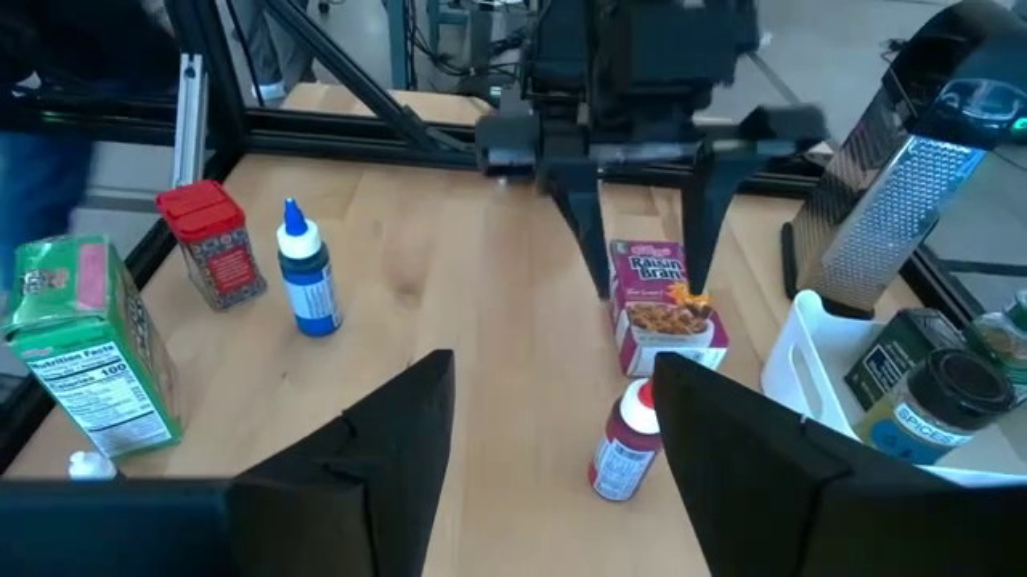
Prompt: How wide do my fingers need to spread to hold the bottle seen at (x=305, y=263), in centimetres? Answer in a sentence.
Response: Side to side, the width of the bottle seen at (x=305, y=263) is about 3.1cm.

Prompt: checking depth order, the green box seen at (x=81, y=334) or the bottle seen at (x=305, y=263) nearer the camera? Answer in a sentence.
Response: In this photo, of the green box seen at (x=81, y=334) and the bottle seen at (x=305, y=263), the one closer to the camera is the green box.

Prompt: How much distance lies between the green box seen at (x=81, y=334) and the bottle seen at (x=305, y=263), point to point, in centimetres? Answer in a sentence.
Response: In the real scene, the green box seen at (x=81, y=334) and the bottle seen at (x=305, y=263) are separated by 13.2cm, point to point.

